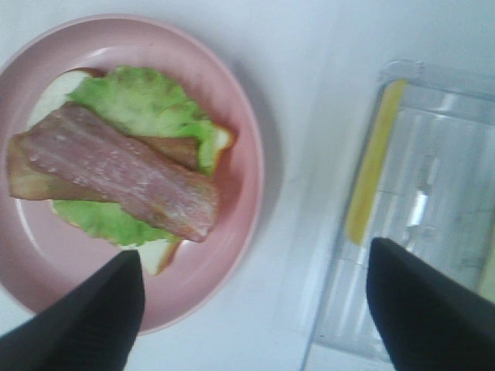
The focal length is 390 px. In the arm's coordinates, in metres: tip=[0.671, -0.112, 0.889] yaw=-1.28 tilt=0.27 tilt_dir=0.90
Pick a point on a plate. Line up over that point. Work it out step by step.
Plate: pixel (49, 255)
Going straight down, the gripper lands at: (276, 184)
Error right in the picture ≈ -0.166 m
Error up in the picture ≈ -0.055 m
Picture right, in the arm's axes = (cos(yaw), sin(yaw)) = (cos(-1.28), sin(-1.28)) = (0.287, -0.958)
Picture up, in the arm's axes = (-sin(yaw), cos(yaw)) = (0.958, 0.287)
Move = error right × picture right + error up × picture up = -0.166 × (0.287, -0.958) + (-0.055) × (0.958, 0.287) = (-0.100, 0.143) m
New position = tip + move = (0.671, -0.112) + (-0.100, 0.143) = (0.571, 0.031) m
Distance to move = √((-0.100)² + 0.143²) = 0.174 m
Lined up before moving (within 0.02 m)? 0.174 ≥ 0.02, so no
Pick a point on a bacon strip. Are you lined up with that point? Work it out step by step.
Bacon strip: pixel (71, 146)
Going straight down, the gripper lands at: (276, 184)
Error right in the picture ≈ -0.131 m
Error up in the picture ≈ 0.027 m
Picture right, in the arm's axes = (cos(yaw), sin(yaw)) = (cos(-1.28), sin(-1.28)) = (0.287, -0.958)
Picture up, in the arm's axes = (-sin(yaw), cos(yaw)) = (0.958, 0.287)
Move = error right × picture right + error up × picture up = -0.131 × (0.287, -0.958) + 0.027 × (0.958, 0.287) = (-0.012, 0.133) m
New position = tip + move = (0.671, -0.112) + (-0.012, 0.133) = (0.659, 0.021) m
Distance to move = √((-0.012)² + 0.133²) = 0.134 m
Lined up (within 0.02 m)? 0.134 ≥ 0.02, so no
